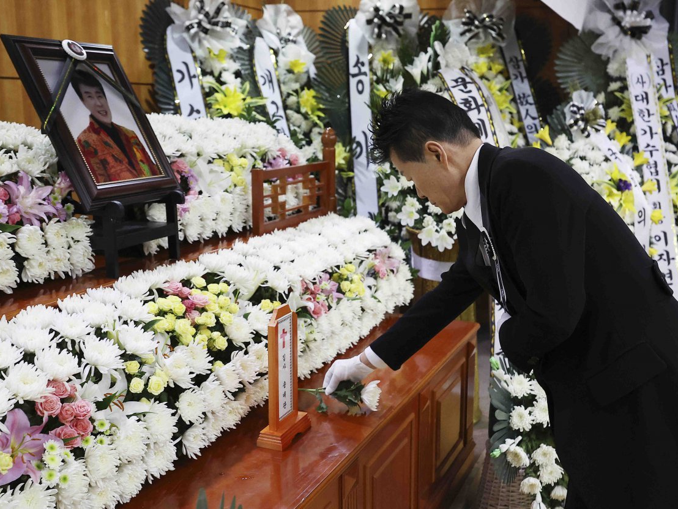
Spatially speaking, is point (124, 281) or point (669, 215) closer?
point (124, 281)

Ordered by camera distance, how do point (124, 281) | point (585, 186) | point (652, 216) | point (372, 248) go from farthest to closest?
point (652, 216), point (372, 248), point (124, 281), point (585, 186)

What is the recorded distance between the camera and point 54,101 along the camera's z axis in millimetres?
1642

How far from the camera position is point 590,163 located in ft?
10.5

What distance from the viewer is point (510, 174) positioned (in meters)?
1.21

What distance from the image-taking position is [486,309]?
427cm

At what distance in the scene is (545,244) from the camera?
1178mm

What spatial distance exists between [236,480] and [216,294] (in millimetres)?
449

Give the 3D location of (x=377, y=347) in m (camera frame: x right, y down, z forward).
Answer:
(0.10, 0.24, 1.76)

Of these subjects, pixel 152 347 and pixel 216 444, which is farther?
pixel 216 444

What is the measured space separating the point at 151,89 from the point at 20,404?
86.6 inches

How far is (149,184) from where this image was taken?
1846 mm

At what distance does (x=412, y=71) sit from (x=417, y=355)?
1660 mm

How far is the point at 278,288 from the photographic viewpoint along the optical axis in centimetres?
184

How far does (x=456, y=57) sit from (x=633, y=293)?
235 cm

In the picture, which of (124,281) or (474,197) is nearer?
(474,197)

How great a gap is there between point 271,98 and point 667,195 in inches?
78.0

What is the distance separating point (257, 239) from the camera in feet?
7.06

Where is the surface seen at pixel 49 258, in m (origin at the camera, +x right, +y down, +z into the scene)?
(-0.70, 0.01, 1.61)

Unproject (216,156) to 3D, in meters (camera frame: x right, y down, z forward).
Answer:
(-0.41, -0.33, 2.26)

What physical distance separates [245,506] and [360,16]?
2734 mm

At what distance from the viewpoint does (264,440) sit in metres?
1.60

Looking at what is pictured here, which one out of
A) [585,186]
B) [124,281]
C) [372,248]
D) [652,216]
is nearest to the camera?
[585,186]
